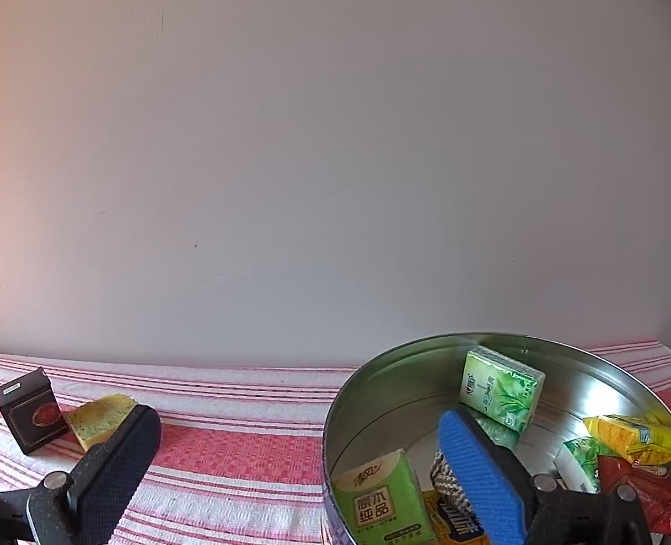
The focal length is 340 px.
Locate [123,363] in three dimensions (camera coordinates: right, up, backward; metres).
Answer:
(-0.272, -0.113, -0.365)

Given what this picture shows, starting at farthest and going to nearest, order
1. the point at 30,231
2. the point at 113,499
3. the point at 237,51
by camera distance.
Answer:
the point at 30,231 > the point at 237,51 > the point at 113,499

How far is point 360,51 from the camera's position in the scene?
0.280 metres

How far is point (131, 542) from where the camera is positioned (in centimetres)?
13.0

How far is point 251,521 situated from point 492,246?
33.3 cm

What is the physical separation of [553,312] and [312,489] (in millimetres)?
345

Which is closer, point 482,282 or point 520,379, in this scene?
point 520,379

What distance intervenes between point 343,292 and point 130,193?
9.95 inches

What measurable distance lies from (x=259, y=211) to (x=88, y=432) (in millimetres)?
256

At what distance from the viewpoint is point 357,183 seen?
31.6 centimetres

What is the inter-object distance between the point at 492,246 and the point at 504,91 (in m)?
0.170

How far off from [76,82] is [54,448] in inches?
15.83

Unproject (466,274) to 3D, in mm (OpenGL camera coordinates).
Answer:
(140, 0, -343)

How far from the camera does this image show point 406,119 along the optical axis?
300mm

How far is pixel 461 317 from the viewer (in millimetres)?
354

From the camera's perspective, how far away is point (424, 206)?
323mm

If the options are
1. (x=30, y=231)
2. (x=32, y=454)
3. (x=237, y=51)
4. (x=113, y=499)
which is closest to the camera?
(x=113, y=499)

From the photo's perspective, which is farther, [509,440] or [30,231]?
[30,231]

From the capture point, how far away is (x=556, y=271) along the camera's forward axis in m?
0.345

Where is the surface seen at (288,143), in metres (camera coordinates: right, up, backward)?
(-0.042, 0.123, -0.304)

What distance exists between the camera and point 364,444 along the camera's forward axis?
22.7 centimetres

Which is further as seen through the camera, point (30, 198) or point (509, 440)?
point (30, 198)

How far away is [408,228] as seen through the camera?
0.329 metres
